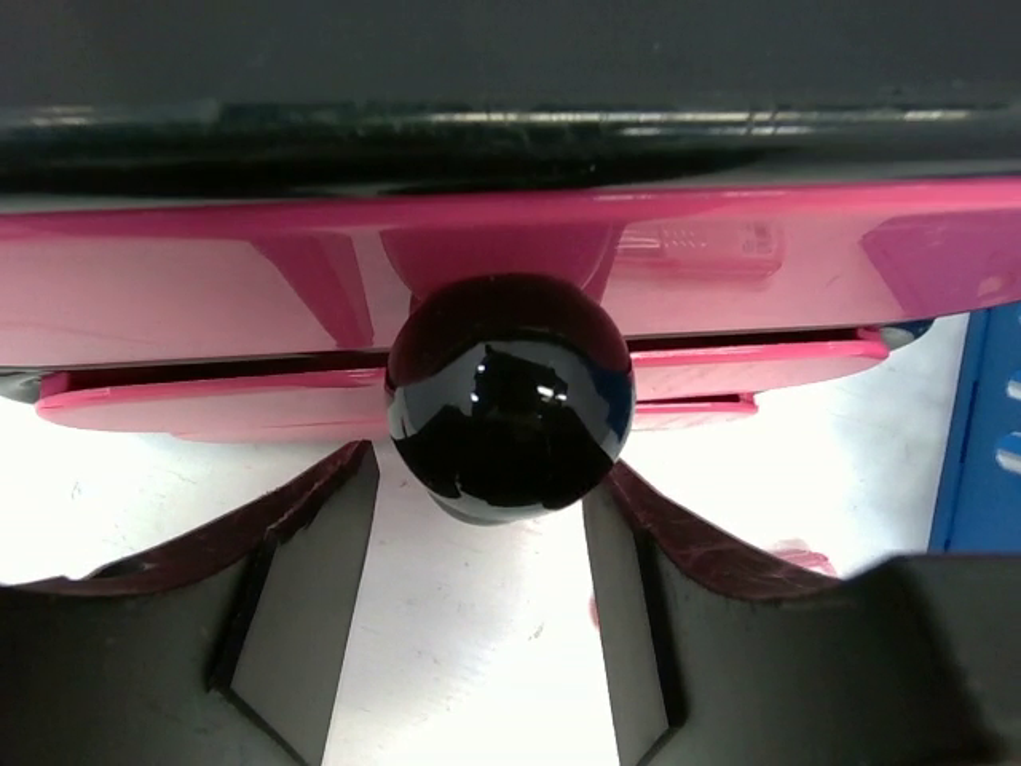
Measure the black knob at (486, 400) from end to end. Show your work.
Physical span ≈ 3.1 cm
Opposite edges: (387, 413), (633, 382)
Apparent span = √((633 − 387)² + (413 − 382)²) = 248 px
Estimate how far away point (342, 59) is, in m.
0.05
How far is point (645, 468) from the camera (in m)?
0.23
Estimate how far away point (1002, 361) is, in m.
0.23
